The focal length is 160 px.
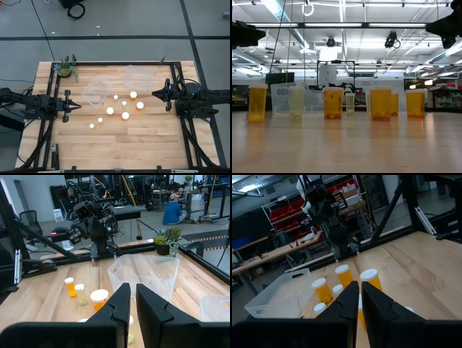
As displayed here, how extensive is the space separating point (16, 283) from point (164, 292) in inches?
22.24

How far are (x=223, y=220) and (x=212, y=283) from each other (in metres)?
4.797

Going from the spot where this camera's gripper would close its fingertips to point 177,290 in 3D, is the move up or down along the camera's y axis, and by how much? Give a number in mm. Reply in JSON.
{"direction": "down", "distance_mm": 67}

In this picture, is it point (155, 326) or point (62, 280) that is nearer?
point (155, 326)

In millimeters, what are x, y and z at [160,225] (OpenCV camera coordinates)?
(1201, -934, 4030)

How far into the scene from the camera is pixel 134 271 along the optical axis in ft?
1.923

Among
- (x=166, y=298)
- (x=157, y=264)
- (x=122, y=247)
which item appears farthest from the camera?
(x=122, y=247)

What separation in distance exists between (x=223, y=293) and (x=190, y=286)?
87mm

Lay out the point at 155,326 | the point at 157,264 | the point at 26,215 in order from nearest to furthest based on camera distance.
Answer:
the point at 155,326
the point at 157,264
the point at 26,215

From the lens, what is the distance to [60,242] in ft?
3.602

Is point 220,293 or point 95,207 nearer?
point 220,293

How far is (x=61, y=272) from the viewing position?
2.190 ft

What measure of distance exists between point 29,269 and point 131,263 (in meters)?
0.449

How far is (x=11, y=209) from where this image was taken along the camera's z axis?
62.1 cm

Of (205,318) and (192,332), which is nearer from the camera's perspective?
(192,332)

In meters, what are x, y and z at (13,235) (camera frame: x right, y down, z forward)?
(-0.415, -0.107, 0.645)

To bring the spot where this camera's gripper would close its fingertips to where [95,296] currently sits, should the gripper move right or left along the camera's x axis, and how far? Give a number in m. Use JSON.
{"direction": "left", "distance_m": 0.060}

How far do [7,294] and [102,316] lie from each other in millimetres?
631

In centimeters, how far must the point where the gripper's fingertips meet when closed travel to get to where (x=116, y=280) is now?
34.9

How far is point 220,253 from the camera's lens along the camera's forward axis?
2.495m

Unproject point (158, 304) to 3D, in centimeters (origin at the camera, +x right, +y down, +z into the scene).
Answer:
(2.0, 2.0, 7.2)

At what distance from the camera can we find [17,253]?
0.666m

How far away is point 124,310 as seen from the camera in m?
0.068

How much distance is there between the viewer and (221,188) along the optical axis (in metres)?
3.830

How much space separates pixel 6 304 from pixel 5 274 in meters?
0.282

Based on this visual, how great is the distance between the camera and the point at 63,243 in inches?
43.59

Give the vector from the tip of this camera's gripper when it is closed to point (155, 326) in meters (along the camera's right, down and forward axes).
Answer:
(0.004, 0.010, -0.040)
